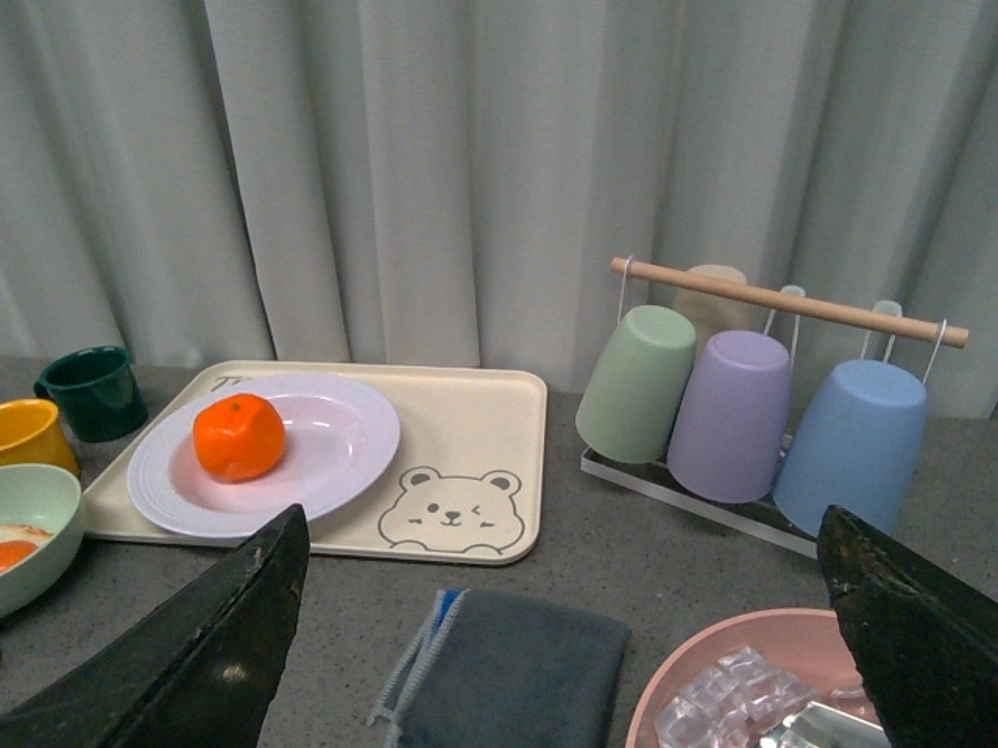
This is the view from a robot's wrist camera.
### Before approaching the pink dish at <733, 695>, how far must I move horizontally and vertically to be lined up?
103 mm right / 206 mm down

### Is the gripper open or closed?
Open

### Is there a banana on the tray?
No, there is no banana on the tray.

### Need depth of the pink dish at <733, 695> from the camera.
292 mm

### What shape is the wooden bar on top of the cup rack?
A long, thin rod

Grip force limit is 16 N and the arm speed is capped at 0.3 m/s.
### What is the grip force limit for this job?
16 N

